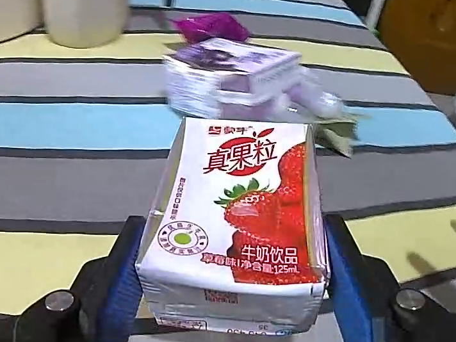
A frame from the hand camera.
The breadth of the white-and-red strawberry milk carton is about two inches.
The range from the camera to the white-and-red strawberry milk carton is four inches.
